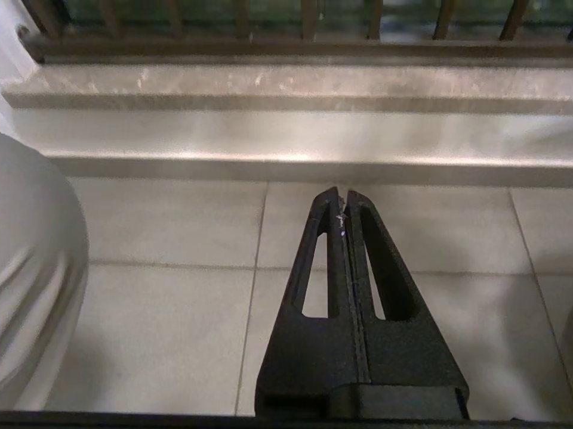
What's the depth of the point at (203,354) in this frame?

~751 mm.

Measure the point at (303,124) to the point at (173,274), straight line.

~426 mm.

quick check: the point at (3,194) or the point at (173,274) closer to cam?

The point at (3,194).

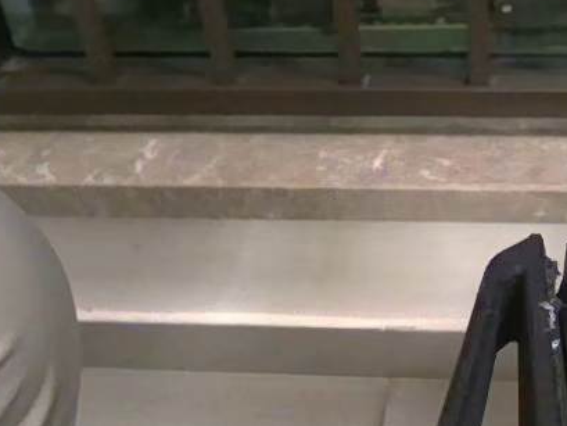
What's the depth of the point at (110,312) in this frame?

~1073 mm.

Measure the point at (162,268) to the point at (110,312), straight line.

~95 mm.

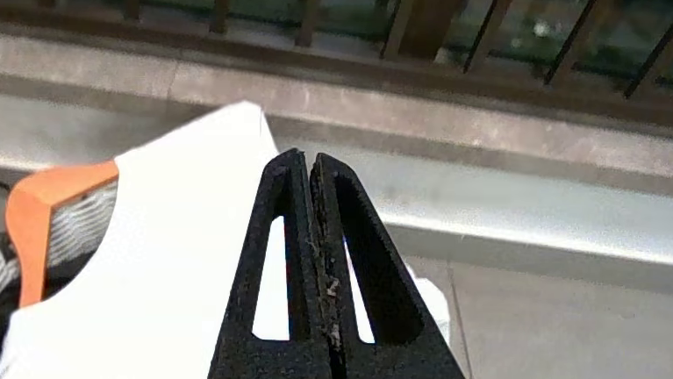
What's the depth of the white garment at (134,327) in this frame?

~487 mm.

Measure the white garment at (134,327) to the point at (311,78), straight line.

~507 mm.

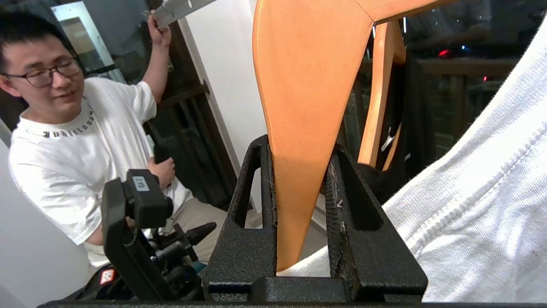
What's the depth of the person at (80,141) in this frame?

~928 mm.

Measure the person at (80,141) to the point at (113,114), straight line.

~175 mm.

